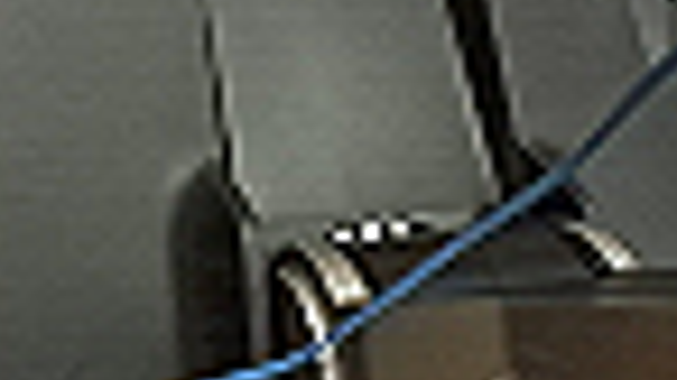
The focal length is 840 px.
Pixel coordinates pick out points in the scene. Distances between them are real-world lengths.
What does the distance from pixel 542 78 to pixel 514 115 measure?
3.9cm

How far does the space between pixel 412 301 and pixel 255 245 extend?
0.092 metres

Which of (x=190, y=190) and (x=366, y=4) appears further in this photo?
(x=366, y=4)

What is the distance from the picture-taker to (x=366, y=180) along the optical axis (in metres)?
0.515

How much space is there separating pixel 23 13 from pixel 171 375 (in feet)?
0.650

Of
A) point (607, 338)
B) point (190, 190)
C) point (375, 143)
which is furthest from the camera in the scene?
point (375, 143)

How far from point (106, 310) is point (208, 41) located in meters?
0.168

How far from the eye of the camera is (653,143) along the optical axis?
0.587 m

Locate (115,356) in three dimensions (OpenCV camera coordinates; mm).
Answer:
(-106, 80, 404)

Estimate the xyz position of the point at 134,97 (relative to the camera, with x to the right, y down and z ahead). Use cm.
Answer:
(-10.7, -4.9, 43.8)

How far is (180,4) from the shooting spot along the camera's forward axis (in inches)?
18.10

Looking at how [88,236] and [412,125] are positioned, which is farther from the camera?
[412,125]

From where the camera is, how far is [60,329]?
399 mm

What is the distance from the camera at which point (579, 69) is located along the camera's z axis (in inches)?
22.50

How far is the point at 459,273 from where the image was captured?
38.5 cm

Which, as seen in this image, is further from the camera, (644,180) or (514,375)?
(644,180)

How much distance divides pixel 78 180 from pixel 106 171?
0.047 feet

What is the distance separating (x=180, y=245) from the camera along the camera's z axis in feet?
1.397

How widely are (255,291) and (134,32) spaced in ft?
0.525

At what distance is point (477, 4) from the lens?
0.558 metres

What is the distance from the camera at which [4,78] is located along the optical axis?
0.418 meters

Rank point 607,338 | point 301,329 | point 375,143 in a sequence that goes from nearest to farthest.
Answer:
point 607,338 → point 301,329 → point 375,143

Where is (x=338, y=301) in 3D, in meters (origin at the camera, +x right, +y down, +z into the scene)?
(0.000, 0.048, 0.362)
